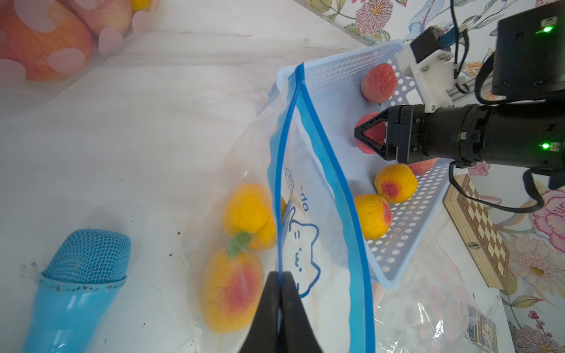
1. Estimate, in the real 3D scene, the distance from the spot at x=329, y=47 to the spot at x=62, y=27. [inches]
It's about 15.1 in.
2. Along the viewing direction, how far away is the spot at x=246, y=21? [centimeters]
30.8 cm from the camera.
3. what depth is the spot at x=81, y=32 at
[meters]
Depth: 0.164 m.
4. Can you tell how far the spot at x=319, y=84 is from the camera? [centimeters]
Close to 31.5 cm.
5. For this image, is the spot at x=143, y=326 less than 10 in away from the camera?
yes
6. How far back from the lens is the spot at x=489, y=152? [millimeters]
187 mm.
